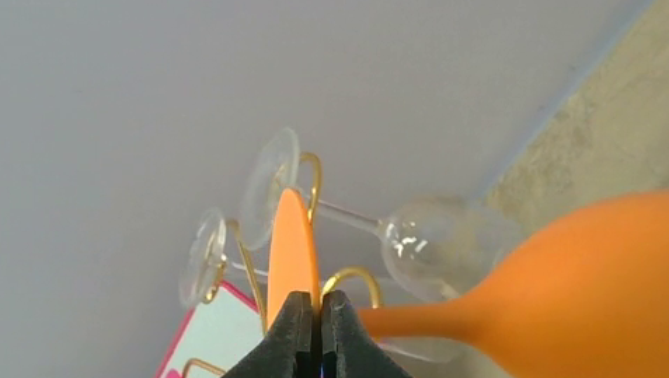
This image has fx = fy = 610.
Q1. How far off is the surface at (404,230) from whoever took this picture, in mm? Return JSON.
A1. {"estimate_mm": 376}

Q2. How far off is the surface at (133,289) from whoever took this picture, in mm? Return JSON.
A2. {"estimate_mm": 695}

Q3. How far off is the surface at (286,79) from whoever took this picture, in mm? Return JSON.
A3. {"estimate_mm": 577}

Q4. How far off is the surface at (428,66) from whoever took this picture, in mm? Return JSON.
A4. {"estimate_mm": 599}

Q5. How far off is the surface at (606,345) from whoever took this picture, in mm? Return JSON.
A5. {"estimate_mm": 162}

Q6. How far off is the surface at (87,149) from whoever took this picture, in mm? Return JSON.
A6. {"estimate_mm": 578}

